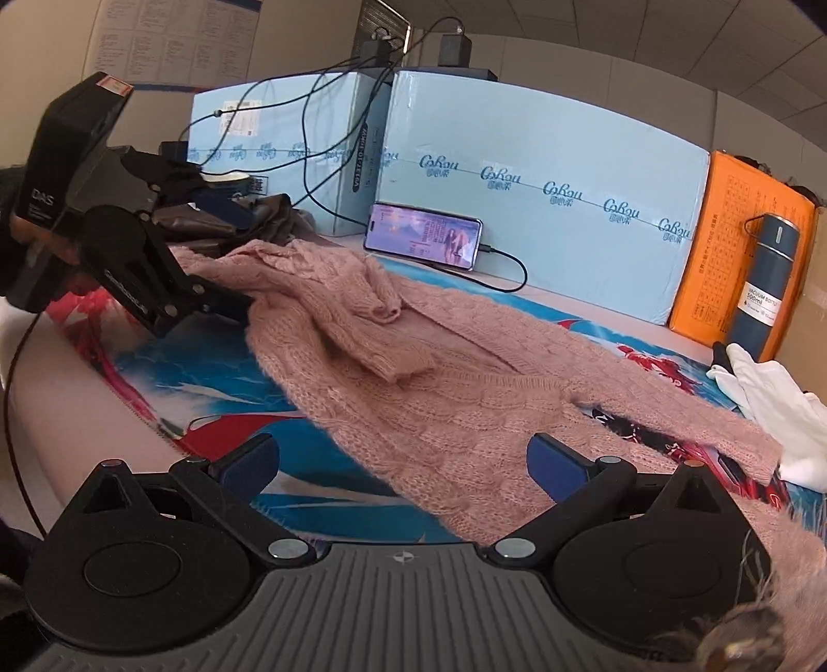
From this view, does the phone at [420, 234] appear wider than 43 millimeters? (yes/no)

Yes.

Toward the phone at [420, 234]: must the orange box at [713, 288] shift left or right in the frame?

left

